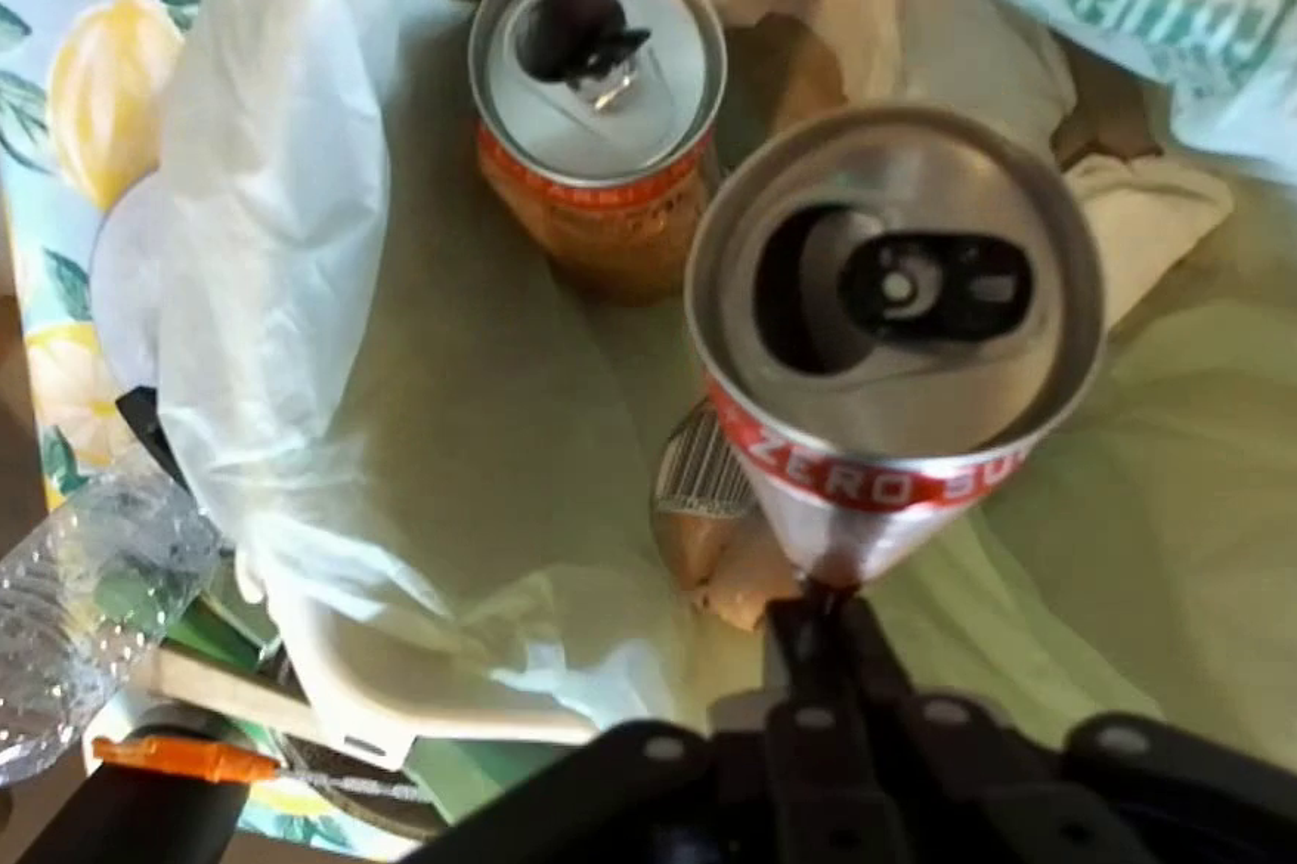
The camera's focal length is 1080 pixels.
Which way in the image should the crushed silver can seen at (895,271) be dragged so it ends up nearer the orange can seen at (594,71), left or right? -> Left
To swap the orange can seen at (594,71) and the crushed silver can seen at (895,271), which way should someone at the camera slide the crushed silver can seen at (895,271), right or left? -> Left
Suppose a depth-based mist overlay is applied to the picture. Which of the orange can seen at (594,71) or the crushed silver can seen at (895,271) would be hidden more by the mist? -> The orange can
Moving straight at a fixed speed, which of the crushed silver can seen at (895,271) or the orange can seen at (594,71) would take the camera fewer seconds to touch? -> The crushed silver can
